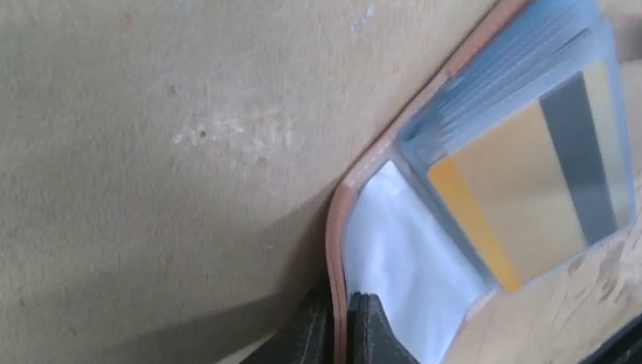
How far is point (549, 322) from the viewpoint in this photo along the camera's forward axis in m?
0.260

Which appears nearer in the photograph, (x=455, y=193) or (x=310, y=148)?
(x=310, y=148)

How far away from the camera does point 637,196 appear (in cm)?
26.5

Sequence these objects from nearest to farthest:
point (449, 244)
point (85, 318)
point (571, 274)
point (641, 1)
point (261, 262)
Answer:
point (85, 318)
point (261, 262)
point (449, 244)
point (641, 1)
point (571, 274)

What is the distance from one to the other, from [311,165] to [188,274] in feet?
0.131

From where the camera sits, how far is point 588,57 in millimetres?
139

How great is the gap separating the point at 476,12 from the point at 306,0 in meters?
0.056

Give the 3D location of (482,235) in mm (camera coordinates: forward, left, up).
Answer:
(167, -55, -18)

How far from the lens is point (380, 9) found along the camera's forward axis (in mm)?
125

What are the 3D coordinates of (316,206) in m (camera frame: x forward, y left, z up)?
(0.137, 0.001, -0.007)

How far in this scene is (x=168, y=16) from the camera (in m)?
0.100

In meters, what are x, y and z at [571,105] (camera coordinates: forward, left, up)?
(0.144, -0.074, 0.023)

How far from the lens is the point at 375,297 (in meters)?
0.130

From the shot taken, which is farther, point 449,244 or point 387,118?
point 449,244

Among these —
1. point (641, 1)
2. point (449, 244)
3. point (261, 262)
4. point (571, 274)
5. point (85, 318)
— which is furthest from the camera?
point (571, 274)

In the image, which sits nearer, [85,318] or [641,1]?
[85,318]

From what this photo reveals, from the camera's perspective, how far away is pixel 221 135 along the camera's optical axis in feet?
0.374

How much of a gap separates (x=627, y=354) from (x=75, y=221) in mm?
388

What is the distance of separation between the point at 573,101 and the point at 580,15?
2.4 centimetres

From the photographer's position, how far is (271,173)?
0.125m

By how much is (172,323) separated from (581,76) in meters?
0.130

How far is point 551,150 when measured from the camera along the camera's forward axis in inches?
5.97

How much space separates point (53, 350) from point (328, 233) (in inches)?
2.70
